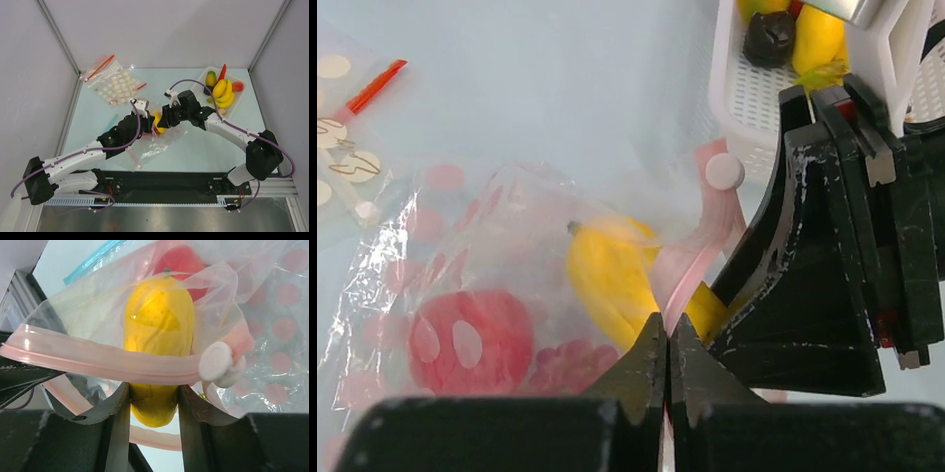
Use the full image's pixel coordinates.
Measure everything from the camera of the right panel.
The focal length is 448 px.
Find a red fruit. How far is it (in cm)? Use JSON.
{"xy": [469, 335], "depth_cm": 29.7}
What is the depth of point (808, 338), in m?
0.151
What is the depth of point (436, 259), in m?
0.331
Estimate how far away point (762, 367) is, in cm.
16.2
